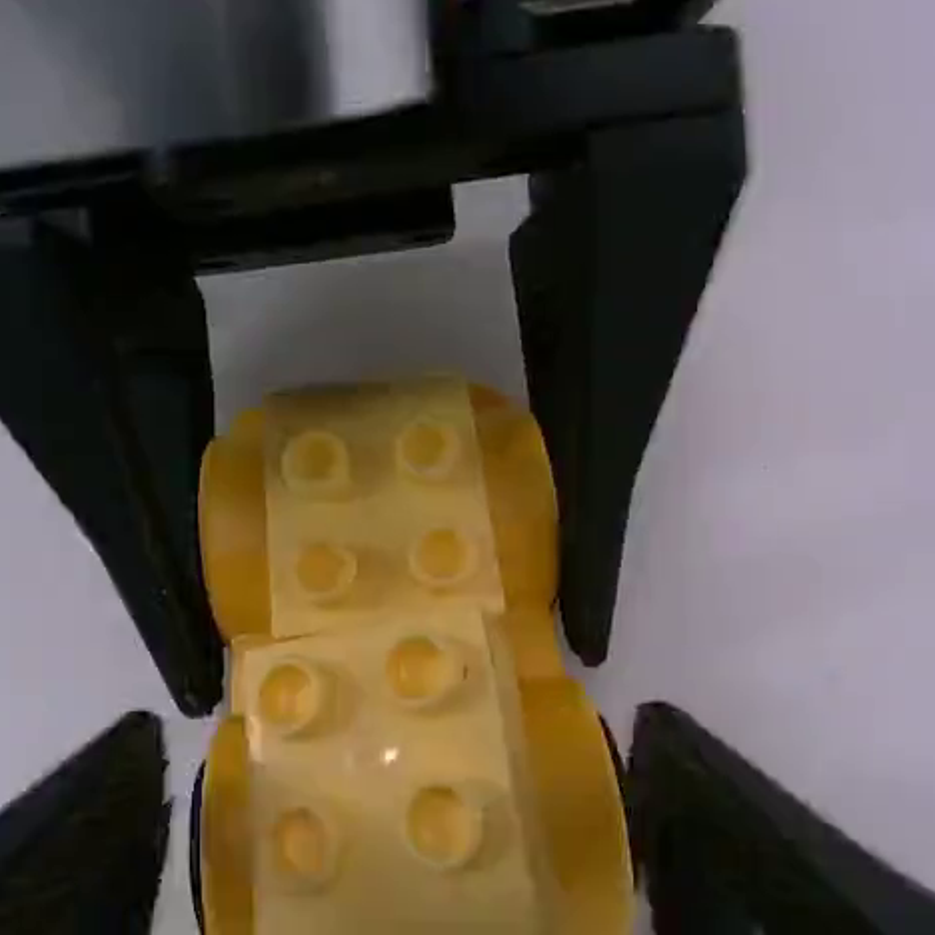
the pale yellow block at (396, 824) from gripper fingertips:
0.8 centimeters.
